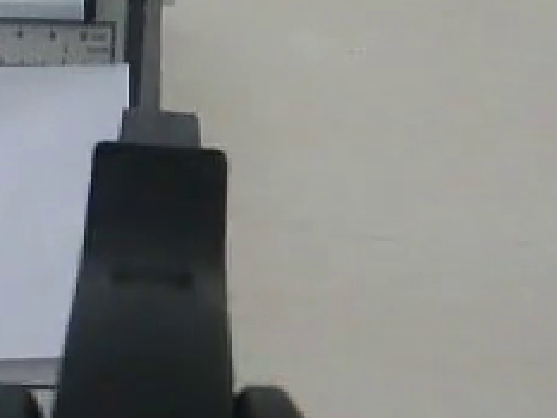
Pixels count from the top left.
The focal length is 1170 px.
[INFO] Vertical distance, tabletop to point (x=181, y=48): 0.0 centimeters
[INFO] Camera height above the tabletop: 29.9 centimeters
